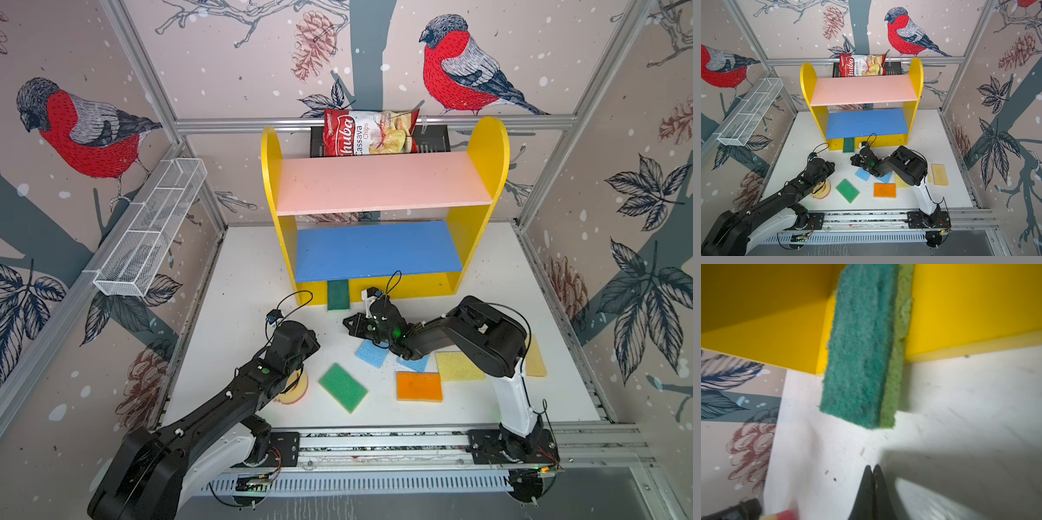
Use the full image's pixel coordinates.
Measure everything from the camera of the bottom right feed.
[request] Find out if the dark green sponge at (861, 347) is farther than 0.12 meters from the camera
[reply] No.
[request] Tell me: the spot at pixel (1006, 277) or the spot at pixel (814, 453), which is nearer the camera?
[reply] For the spot at pixel (1006, 277) versus the spot at pixel (814, 453), closer to the camera is the spot at pixel (1006, 277).
[request] Is the spot at pixel (783, 475) further back in the scene than the spot at pixel (956, 391)?
[reply] Yes.
[request] Tell me how far it is between the spot at pixel (924, 438) and the dark green sponge at (861, 347). Report lengths in meters.
[reply] Measured point to point, the spot at pixel (924, 438) and the dark green sponge at (861, 347) are 0.061 meters apart.
